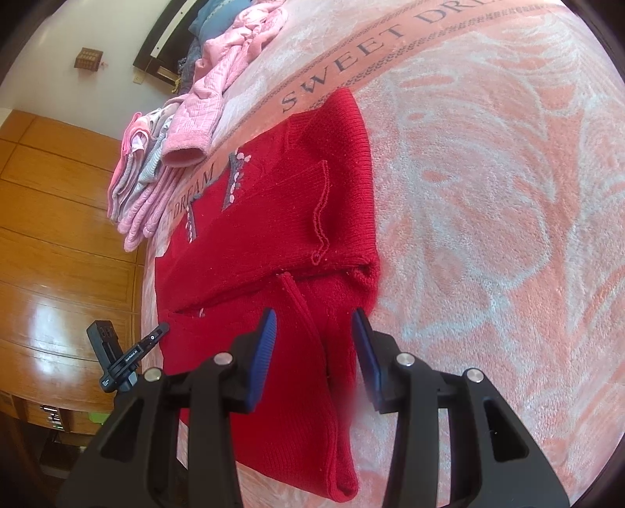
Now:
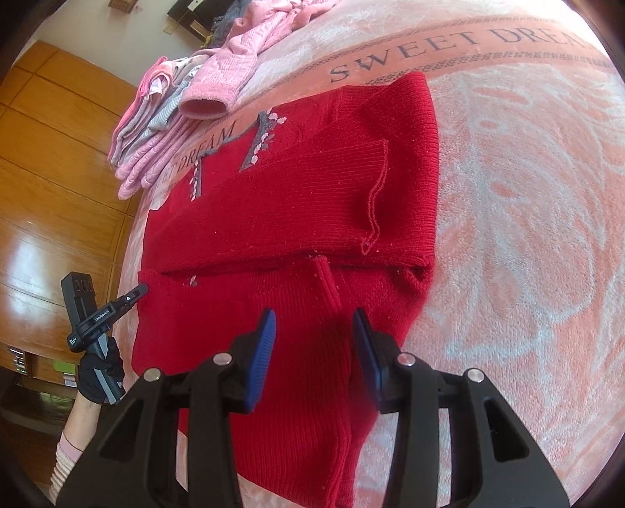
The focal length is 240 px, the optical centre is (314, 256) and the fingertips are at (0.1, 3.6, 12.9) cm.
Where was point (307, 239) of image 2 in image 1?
[275, 260]
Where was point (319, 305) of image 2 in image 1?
[292, 313]
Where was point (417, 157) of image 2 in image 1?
[349, 169]
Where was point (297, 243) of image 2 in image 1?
[268, 266]
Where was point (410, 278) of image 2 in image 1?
[358, 277]
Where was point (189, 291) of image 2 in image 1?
[199, 323]
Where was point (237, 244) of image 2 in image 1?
[226, 275]
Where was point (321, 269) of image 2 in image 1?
[286, 284]
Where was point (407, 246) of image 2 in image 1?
[348, 250]
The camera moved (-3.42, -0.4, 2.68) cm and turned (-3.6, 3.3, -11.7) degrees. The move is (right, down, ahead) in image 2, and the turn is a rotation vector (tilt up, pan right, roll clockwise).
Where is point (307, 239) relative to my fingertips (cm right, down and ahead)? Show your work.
In image 1: (275, 260)
Lens distortion: small
Without the rotation = (275, 260) rotated by (3.6, -3.3, 11.7) degrees = (262, 235)
Disparity in x = 262 − 307 = -45 px
Pixels from centre = 262 − 314 = -52 px
Depth = (focal length × move right − pixels from centre × move ahead) ÷ disparity = (240 × (-3.42) − (-52) × 2.68) ÷ (-45) = (-820.8 − (-139.36)) ÷ (-45) = -681.44 ÷ (-45) = 15.1 cm
Right of the camera = (x − centre x) × depth ÷ focal length = (307 − 314) × 15.1 ÷ 240 = -0.4 cm
Down from the camera = (y − centre y) × depth ÷ focal length = (239 − 256) × 15.1 ÷ 240 = -1.1 cm
From the fingertips = (right, down, depth) − fingertips = (-0.4, -1.1, 15.1) − (0.1, 3.6, 12.9) = (-0.5, -4.7, 2.2) cm
Is that point where the fingertips would close? no
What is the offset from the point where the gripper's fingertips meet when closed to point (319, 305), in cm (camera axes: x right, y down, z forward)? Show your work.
In image 1: (292, 313)
Lens distortion: small
Without the rotation = (292, 313) rotated by (3.6, -3.3, 11.7) degrees = (269, 291)
Disparity in x = 269 − 319 = -50 px
Pixels from centre = 269 − 314 = -45 px
Depth = (focal length × move right − pixels from centre × move ahead) ÷ disparity = (240 × (-3.42) − (-45) × 2.68) ÷ (-50) = (-820.8 − (-120.6)) ÷ (-50) = -700.2 ÷ (-50) = 14.0 cm
Right of the camera = (x − centre x) × depth ÷ focal length = (319 − 314) × 14.0 ÷ 240 = 0.3 cm
Down from the camera = (y − centre y) × depth ÷ focal length = (305 − 256) × 14.0 ÷ 240 = 2.9 cm
From the fingertips = (right, down, depth) − fingertips = (0.3, 2.9, 14.0) − (0.1, 3.6, 12.9) = (0.2, -0.7, 1.1) cm
Is that point where the fingertips would close? maybe
